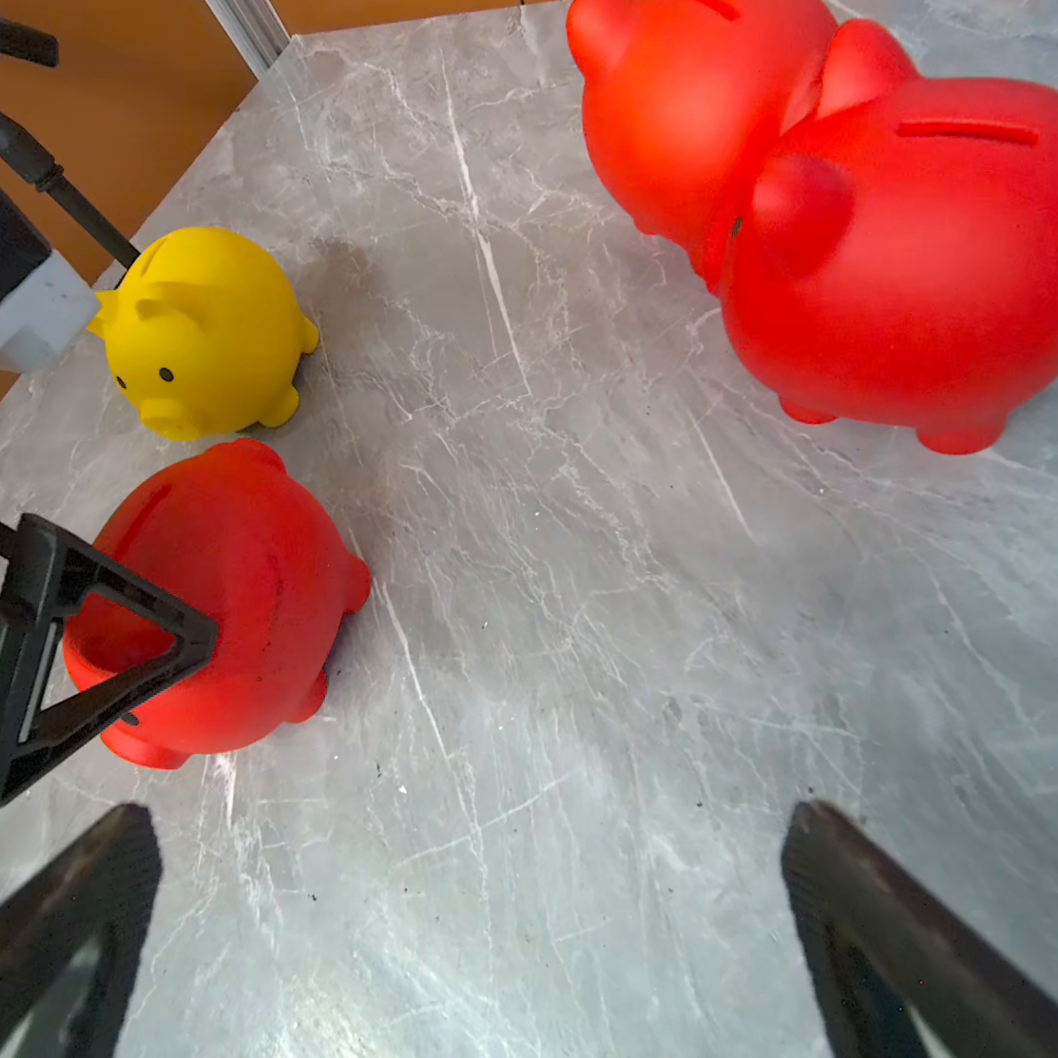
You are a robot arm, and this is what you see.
Operator: Is the smooth yellow piggy bank near <207, 335> more than 47 millimetres in width? Answer yes or no.
Robot: Yes
Operator: Which object lies further away from the lens, the red piggy bank near <949, 220> or the smooth yellow piggy bank near <207, 335>? Answer in a sentence.
Robot: Between the smooth yellow piggy bank near <207, 335> and the red piggy bank near <949, 220>, the one that lies farther from the camera is the smooth yellow piggy bank.
